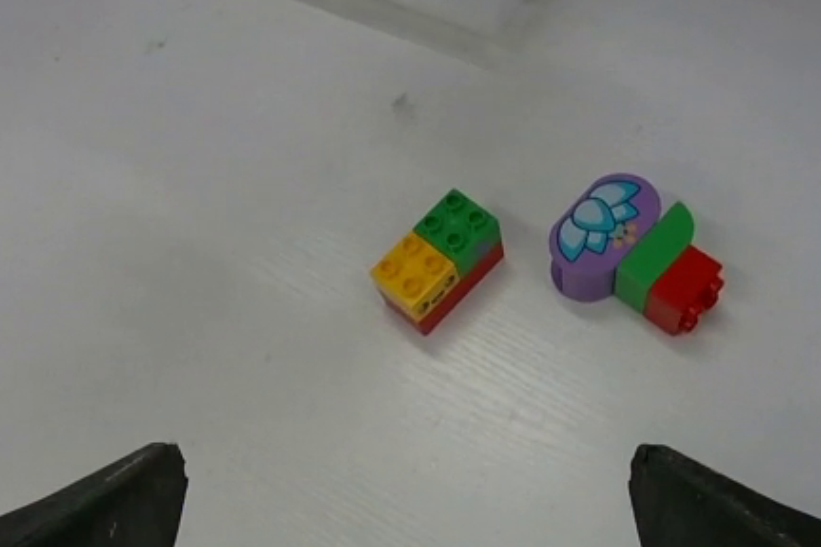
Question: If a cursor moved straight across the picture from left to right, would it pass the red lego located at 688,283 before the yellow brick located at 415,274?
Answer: no

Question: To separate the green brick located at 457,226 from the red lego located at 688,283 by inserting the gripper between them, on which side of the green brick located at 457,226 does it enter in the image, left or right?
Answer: right

